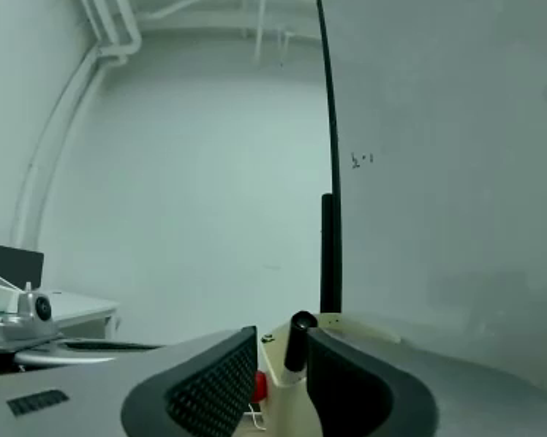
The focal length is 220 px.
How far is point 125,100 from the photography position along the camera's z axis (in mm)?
1560

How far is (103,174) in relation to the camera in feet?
4.724

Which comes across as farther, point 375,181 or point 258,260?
point 258,260

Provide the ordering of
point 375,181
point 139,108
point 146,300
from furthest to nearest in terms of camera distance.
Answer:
point 139,108, point 146,300, point 375,181

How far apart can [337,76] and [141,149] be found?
165.8 centimetres

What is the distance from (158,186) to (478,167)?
1.692m

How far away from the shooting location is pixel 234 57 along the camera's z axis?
1.771 metres

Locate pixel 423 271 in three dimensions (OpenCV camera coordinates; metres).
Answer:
(0.118, 0.042, 0.152)

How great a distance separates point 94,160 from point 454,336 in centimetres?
210.9

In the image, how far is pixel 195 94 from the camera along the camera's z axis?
5.414 feet

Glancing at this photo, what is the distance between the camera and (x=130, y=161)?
1.487m

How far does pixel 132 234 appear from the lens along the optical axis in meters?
1.406

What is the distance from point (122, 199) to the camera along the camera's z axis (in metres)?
1.434

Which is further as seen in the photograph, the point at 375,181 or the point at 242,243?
the point at 242,243

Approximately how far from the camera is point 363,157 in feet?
0.823

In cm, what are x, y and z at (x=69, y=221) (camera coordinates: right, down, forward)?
(-156.3, 2.9, 134.2)

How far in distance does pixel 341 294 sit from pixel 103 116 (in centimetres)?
220.3

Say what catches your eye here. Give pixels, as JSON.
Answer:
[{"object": "whiteboard marker", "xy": [297, 345]}]
